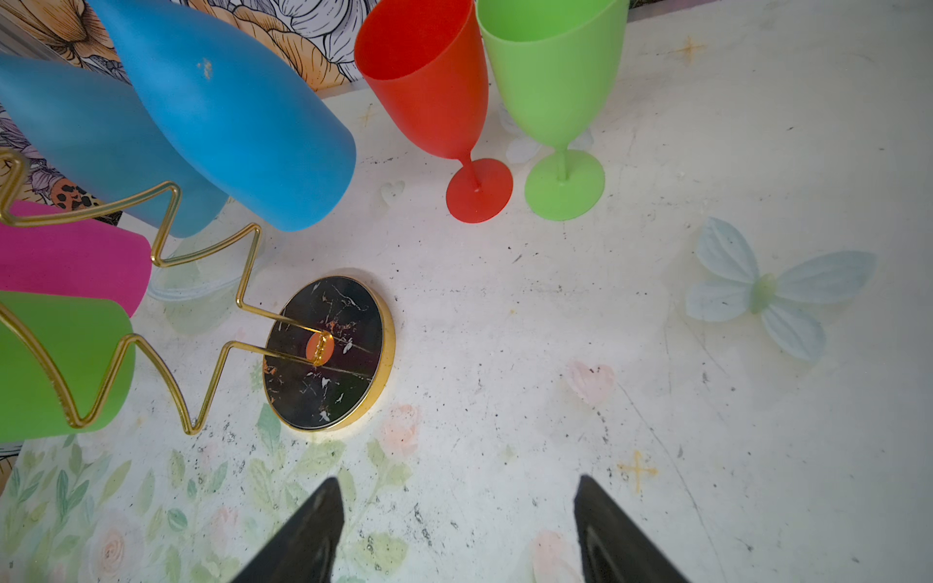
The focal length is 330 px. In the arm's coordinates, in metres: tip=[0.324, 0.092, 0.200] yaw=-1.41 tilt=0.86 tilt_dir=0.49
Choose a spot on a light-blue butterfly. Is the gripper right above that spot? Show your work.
Light-blue butterfly: at (827, 280)
Where the gripper would land: (535, 451)
Error right in the image ≈ 0.216 m
Error up in the image ≈ 0.111 m
Image right, in the arm's axes = (cos(yaw), sin(yaw)) = (cos(-1.41), sin(-1.41)) = (0.160, -0.987)
Image up, in the arm's axes = (-sin(yaw), cos(yaw)) = (0.987, 0.160)
Move = error right × image right + error up × image up = 0.216 × (0.160, -0.987) + 0.111 × (0.987, 0.160) = (0.144, -0.195) m
New position = tip + move = (0.324, 0.092) + (0.144, -0.195) = (0.468, -0.103) m
Length of the move = √(0.144² + (-0.195)²) = 0.242 m
Lined up (within 0.02 m)? 0.242 ≥ 0.02, so no
